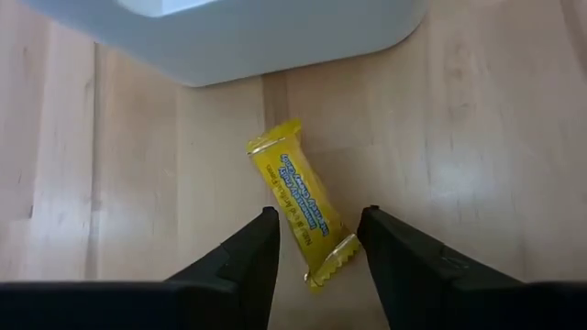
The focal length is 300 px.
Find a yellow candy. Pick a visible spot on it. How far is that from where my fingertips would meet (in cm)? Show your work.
Where the fingertips would meet: at (323, 219), depth: about 11.0 cm
Yellow candy: at (328, 243), depth: about 10.5 cm
Ahead = object depth - fingertip depth = 10.5 - 11.0 = -0.5 cm
Right of the fingertips: about 0.2 cm
Down from the fingertips: about 0.8 cm
Total distance = sqrt(ahead^2 + right^2 + down^2) = sqrt((-0.5)^2 + 0.2^2 + 0.8^2) = 1.0 cm
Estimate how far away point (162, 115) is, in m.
0.141
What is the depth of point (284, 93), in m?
0.126
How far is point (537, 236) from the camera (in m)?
0.095
